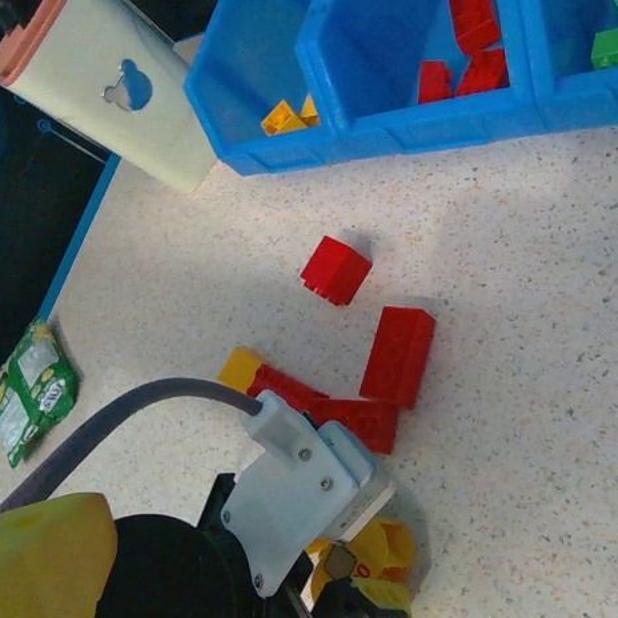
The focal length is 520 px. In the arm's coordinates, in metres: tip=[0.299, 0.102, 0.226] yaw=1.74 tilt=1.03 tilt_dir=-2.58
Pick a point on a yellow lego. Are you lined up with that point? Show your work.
Yellow lego: at (243, 364)
Going straight down, the gripper lands at: (608, 555)
Offset right in the image ≈ -0.241 m
Offset up in the image ≈ 0.148 m
Image right, in the arm's axes = (cos(yaw), sin(yaw)) = (cos(1.74), sin(1.74)) = (-0.168, 0.986)
Image up, in the arm's axes = (-sin(yaw), cos(yaw)) = (-0.986, -0.168)
Move = offset right × image right + offset up × image up = -0.241 × (-0.168, 0.986) + 0.148 × (-0.986, -0.168) = (-0.105, -0.262) m
Target = tip + move = (0.299, 0.102) + (-0.105, -0.262) = (0.194, -0.160) m
Length of the move = √((-0.105)² + (-0.262)²) = 0.282 m
Lined up (within 0.02 m)? 0.282 ≥ 0.02, so no
